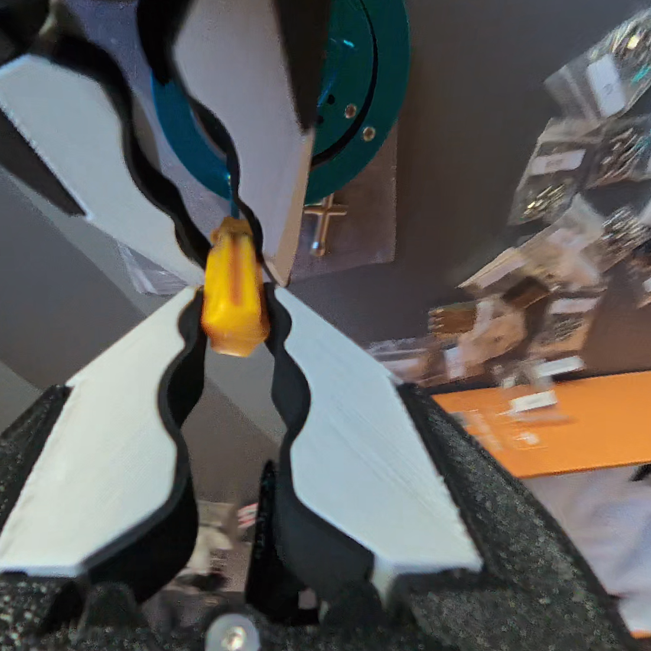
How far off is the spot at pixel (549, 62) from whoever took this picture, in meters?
0.284 m.
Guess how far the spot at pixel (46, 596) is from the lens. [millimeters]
53 mm.
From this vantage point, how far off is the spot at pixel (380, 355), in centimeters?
37.6 cm.
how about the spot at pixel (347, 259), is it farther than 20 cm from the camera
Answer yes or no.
Yes.
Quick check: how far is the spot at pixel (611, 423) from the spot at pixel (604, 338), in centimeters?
6.8 cm.
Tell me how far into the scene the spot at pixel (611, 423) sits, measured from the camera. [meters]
0.396 m.
